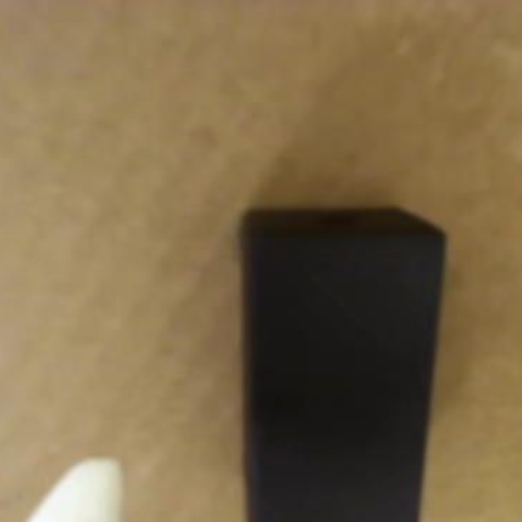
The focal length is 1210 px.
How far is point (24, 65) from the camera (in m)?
0.14
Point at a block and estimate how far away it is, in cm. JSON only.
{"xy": [342, 375], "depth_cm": 15.0}
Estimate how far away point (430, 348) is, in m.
0.15
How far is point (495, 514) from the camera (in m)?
0.18
